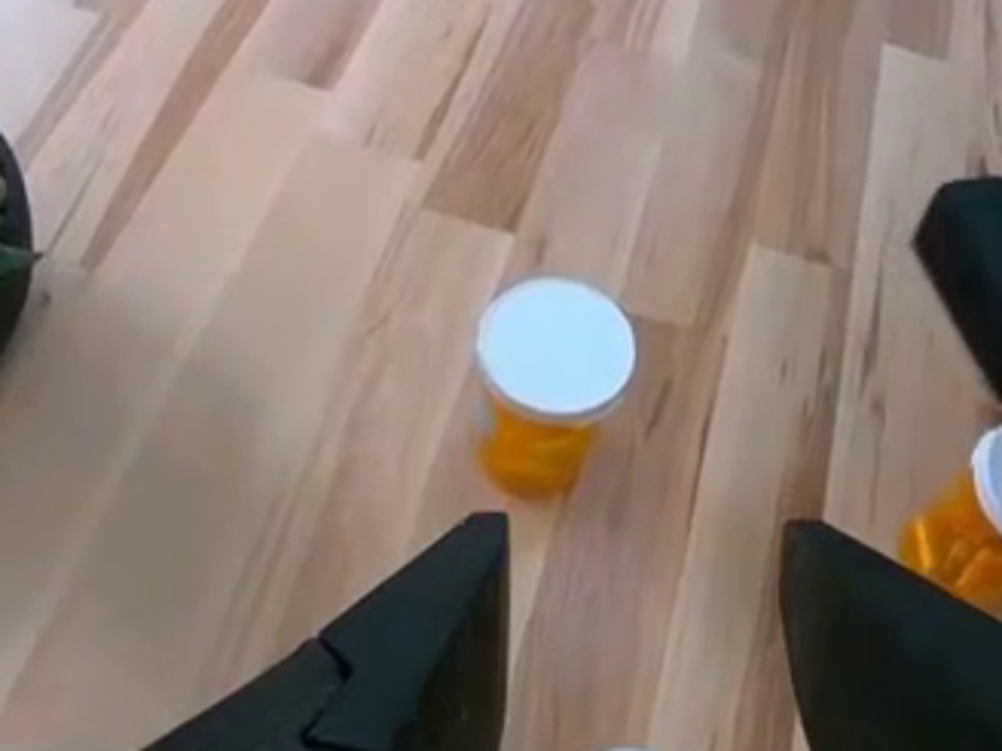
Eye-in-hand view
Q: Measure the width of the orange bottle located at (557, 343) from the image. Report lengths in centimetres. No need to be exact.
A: approximately 4 centimetres
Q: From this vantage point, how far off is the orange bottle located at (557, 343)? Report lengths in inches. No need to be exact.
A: approximately 11 inches
